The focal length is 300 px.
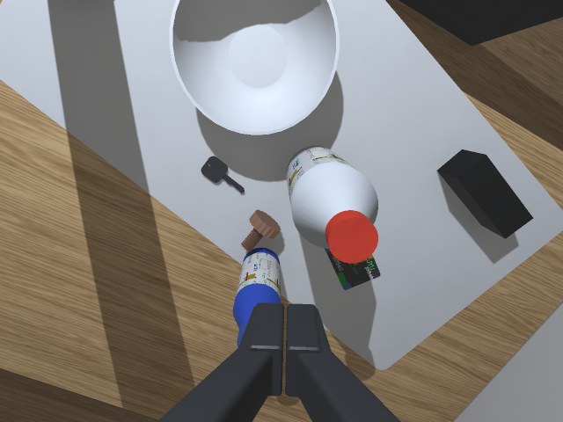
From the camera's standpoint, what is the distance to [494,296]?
42.9 cm

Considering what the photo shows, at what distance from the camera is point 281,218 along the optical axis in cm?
38.6

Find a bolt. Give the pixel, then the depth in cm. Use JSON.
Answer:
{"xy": [261, 229], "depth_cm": 34.9}

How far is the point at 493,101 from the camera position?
41.79 inches

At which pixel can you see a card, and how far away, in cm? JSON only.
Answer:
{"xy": [354, 271], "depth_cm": 41.0}

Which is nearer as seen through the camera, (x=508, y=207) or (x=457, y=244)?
(x=508, y=207)

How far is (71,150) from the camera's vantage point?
35.5 cm

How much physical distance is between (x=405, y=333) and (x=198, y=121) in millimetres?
407

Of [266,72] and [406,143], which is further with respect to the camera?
[406,143]

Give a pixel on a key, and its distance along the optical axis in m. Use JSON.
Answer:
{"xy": [218, 172], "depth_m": 0.362}

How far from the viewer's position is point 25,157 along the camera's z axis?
35.7cm

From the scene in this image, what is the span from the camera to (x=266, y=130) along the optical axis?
302 millimetres

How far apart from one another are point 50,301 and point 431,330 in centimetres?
53.9

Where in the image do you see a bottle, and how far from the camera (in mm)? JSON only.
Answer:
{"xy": [332, 200], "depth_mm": 205}

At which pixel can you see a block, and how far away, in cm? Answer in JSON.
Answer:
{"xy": [485, 192], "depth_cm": 33.3}

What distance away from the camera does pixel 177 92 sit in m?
0.34

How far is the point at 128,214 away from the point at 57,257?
11.7 centimetres

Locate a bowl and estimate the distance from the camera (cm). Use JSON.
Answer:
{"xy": [254, 59], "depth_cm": 32.4}

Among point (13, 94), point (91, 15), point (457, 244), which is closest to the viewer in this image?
point (91, 15)

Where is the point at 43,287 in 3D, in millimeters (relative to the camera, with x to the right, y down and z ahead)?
(-322, 104, 412)

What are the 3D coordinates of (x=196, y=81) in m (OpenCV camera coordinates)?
(-0.085, -0.129, 0.304)

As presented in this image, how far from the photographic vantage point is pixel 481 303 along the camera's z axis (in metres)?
0.43

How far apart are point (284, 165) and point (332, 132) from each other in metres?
0.07
